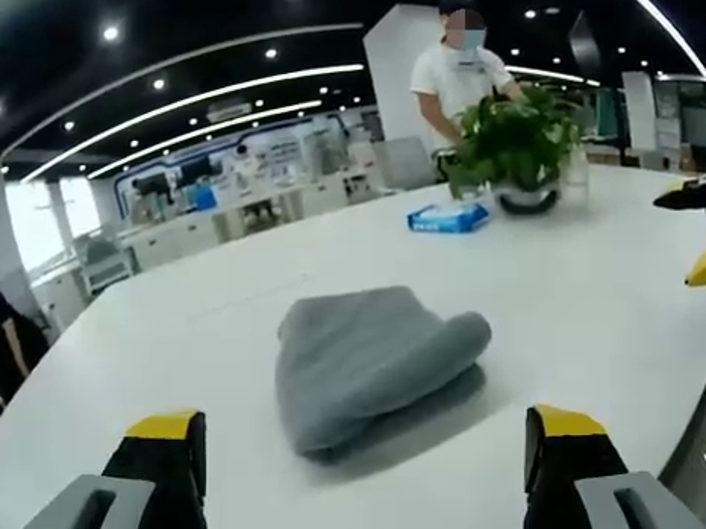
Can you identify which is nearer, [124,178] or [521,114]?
[521,114]

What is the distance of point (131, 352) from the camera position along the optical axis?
44.3 centimetres

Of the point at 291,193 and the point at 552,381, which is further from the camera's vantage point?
the point at 291,193

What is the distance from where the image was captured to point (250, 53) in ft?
11.732

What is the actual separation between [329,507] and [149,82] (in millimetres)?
4772

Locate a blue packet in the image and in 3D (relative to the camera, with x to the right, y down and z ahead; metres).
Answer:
(446, 217), at (0.202, -0.103, 0.674)

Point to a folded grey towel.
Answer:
(370, 363)

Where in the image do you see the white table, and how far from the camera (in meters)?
(574, 288), 0.349 meters

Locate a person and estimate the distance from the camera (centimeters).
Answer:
(461, 68), 138.1 centimeters

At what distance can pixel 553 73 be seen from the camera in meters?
4.250

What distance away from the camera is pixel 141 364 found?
399 mm

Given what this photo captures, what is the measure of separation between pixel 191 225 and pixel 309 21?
294.8 centimetres

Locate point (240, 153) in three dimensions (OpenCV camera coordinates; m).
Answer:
(-2.023, -1.996, 5.298)

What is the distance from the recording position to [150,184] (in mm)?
4421

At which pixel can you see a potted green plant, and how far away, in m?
[517,150], 0.590 m

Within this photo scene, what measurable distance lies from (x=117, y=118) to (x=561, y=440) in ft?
17.992

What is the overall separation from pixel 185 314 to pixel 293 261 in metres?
0.265

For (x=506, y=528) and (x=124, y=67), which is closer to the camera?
(x=506, y=528)

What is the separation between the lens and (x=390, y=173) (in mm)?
2340

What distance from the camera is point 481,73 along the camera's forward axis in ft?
4.518

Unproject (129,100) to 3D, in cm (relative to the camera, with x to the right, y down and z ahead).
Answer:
(-312.5, -232.6, 325.6)

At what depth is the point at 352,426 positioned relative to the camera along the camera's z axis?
0.206m
